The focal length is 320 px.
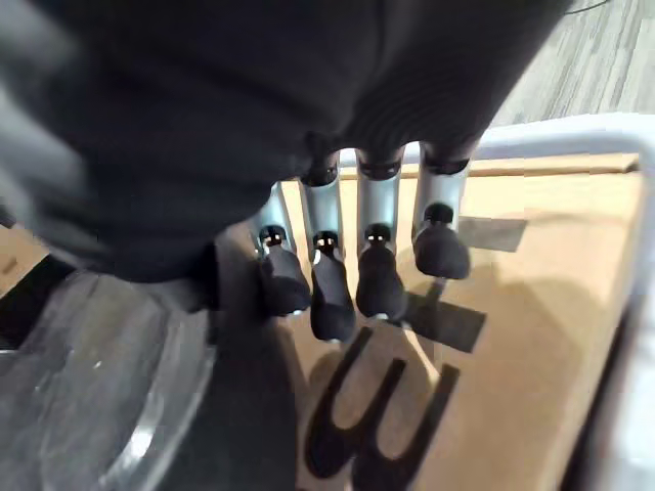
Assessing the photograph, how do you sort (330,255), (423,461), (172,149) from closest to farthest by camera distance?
(172,149)
(423,461)
(330,255)

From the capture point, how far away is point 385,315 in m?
0.104

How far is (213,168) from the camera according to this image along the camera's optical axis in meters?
0.062

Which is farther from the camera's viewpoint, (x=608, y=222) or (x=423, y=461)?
(x=608, y=222)

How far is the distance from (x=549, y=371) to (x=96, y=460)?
20.7cm

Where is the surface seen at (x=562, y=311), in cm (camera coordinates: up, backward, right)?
(-1.6, -10.6, 8.3)

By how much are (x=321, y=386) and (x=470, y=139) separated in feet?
0.312

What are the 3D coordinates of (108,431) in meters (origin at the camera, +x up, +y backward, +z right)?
(-0.091, -0.174, -0.109)

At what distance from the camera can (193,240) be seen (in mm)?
75

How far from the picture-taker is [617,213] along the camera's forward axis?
4.95 inches

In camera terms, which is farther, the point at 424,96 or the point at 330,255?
the point at 330,255

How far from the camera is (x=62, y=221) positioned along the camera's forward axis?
0.200ft

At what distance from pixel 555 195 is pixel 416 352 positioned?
10.1 centimetres

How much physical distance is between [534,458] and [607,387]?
2.13 inches

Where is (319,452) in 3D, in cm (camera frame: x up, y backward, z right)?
(-6.3, -10.7, 0.3)

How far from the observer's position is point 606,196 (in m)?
0.135

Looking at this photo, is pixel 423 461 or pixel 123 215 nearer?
pixel 123 215

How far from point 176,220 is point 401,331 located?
0.090m

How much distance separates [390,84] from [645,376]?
0.449 ft

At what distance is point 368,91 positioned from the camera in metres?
0.071

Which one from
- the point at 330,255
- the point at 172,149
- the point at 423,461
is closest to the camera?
the point at 172,149

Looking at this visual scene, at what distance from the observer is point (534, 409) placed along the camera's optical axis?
0.093 meters

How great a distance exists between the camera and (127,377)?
189 mm
